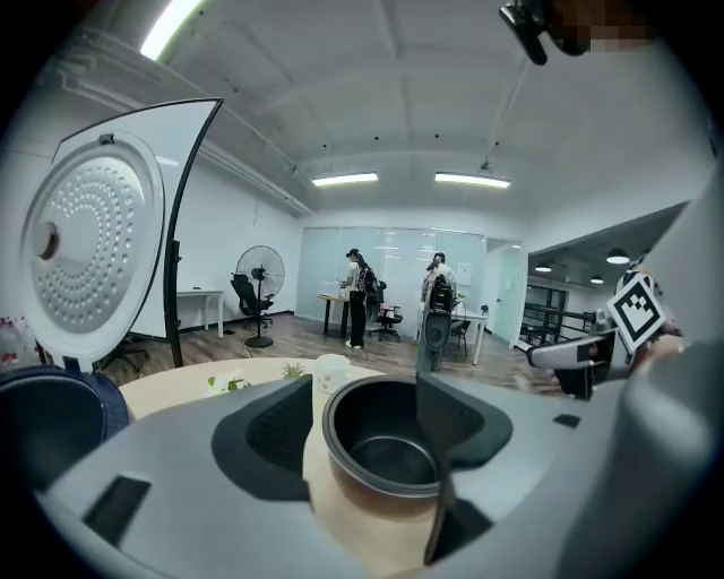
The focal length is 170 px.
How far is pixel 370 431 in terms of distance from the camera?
0.910 ft

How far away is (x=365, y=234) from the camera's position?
381.0 centimetres

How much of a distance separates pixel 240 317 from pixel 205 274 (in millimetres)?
1071

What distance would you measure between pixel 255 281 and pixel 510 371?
14.022ft

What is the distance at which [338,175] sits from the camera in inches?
103.08

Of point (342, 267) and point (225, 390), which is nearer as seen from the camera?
point (225, 390)

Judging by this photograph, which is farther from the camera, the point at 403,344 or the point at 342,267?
the point at 342,267

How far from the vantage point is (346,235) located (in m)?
3.931

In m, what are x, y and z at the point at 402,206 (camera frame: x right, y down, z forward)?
(0.905, -1.964, 3.587)

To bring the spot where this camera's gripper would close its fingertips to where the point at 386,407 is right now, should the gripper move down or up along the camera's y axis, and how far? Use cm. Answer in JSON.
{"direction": "down", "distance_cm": 17.0}

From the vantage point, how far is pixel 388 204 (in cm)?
366.7

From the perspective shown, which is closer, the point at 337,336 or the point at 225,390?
the point at 225,390

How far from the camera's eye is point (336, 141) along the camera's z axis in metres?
2.672

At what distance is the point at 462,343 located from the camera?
10.229 feet

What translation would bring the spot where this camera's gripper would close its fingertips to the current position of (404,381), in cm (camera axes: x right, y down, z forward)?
(7.1, 11.4, 18.4)

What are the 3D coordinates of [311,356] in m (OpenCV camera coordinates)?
(-0.680, 0.867, 2.158)

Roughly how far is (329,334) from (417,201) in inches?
135.00

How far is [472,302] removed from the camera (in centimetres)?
318.6

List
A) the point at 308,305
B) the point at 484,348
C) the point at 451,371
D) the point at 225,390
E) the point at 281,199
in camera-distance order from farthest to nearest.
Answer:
the point at 308,305 > the point at 281,199 > the point at 484,348 > the point at 451,371 > the point at 225,390

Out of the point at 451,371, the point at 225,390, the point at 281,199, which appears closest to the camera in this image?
the point at 225,390

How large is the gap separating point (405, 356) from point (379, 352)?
1.357 ft

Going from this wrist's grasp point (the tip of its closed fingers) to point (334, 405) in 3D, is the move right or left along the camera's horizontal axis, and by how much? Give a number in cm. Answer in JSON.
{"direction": "left", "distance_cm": 5.0}

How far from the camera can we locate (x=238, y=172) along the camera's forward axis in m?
2.134

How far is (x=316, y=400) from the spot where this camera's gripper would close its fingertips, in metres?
0.402

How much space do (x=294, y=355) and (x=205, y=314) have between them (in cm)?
176.8

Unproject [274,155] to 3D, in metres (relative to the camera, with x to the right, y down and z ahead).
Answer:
(-1.769, -2.760, 2.654)

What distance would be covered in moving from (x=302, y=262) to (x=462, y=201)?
13.440 ft
